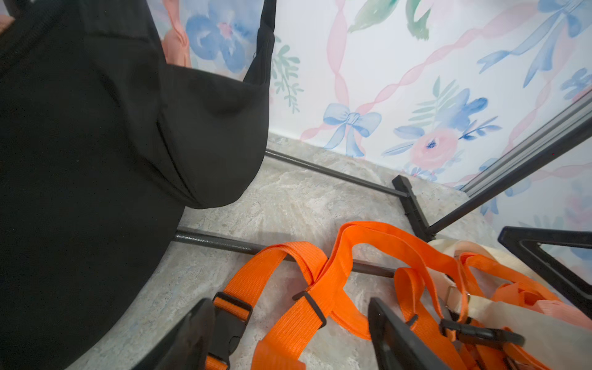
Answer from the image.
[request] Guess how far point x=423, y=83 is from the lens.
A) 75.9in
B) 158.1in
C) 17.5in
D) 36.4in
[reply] C
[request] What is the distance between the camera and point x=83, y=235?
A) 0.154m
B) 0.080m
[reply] A
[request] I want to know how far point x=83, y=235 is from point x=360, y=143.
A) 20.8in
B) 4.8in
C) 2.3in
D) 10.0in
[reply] A
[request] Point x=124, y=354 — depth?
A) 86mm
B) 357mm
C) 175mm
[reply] C
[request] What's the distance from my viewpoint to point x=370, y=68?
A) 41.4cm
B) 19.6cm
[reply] A
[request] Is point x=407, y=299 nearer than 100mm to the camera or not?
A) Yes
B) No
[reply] B
